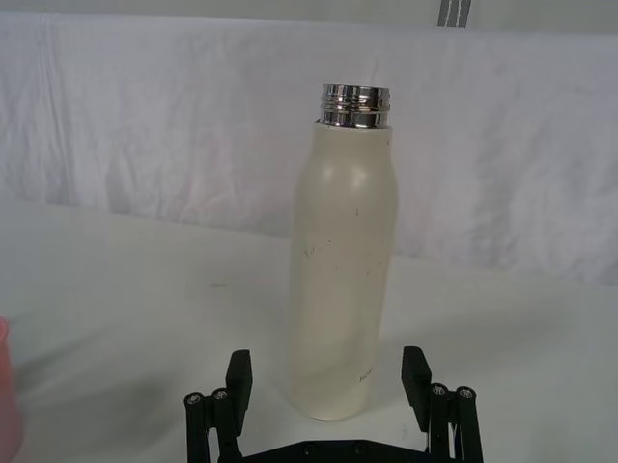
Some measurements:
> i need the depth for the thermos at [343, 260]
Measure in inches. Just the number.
8.7
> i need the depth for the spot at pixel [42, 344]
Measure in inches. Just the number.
13.1
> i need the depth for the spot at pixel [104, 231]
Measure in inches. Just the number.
22.6
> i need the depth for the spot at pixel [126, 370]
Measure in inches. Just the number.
12.2
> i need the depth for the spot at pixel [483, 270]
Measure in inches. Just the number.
21.0
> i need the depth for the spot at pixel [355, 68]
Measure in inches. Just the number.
21.0
